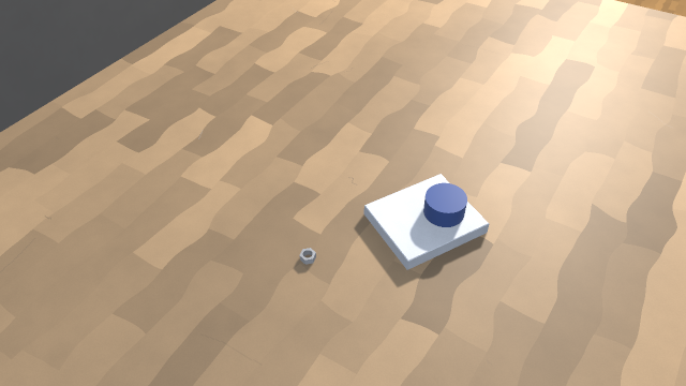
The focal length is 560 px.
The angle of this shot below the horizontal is 46°.
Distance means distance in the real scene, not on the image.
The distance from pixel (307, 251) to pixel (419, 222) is 8.0 centimeters.
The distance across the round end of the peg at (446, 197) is 2.9 centimeters.
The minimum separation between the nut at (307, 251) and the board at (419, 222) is 4.8 centimeters.
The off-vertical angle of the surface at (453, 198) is 90°.
